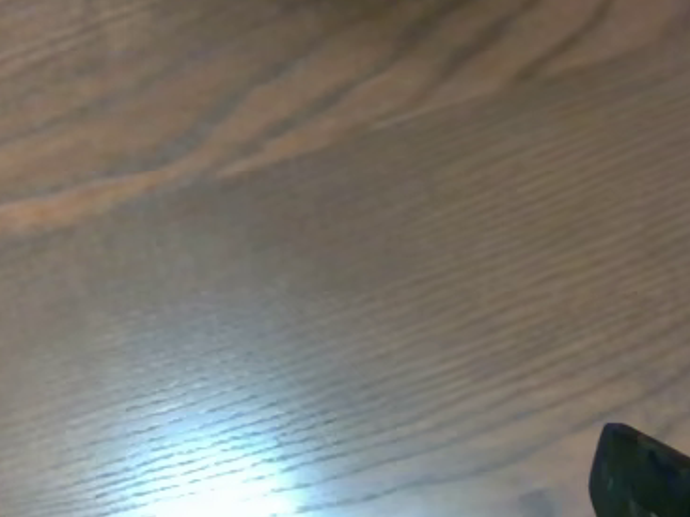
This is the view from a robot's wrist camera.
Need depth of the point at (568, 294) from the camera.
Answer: 11.3 in
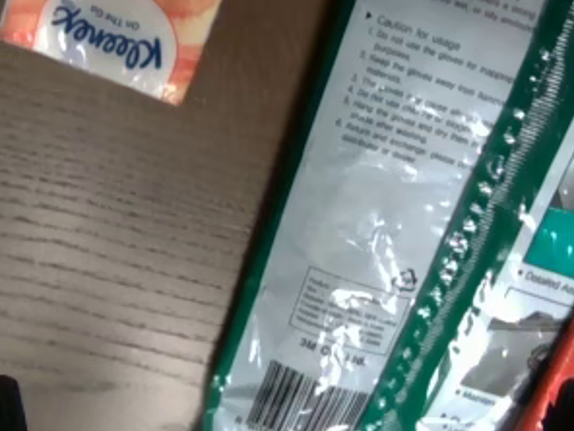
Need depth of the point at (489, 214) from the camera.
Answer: 7.6 in
